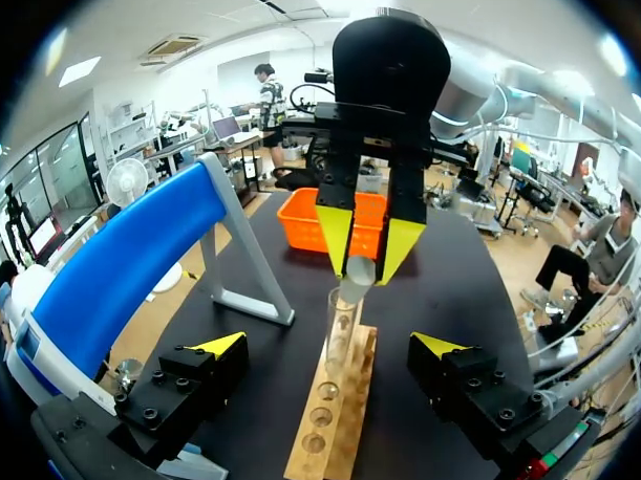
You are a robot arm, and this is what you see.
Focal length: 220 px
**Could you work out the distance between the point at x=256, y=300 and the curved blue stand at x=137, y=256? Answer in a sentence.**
My estimate is 10 in.

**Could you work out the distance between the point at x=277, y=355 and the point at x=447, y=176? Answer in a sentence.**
My estimate is 155 in.

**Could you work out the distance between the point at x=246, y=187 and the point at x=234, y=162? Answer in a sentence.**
My estimate is 20 in.

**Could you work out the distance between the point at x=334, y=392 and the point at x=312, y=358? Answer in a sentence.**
My estimate is 5 in.

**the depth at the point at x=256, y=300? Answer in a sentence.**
The point at x=256, y=300 sits about 15 in away.

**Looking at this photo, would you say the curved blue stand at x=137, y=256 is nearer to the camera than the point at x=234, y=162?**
yes

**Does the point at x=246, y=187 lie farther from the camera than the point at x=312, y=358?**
yes

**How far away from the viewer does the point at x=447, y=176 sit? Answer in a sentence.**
I'd estimate 129 in.

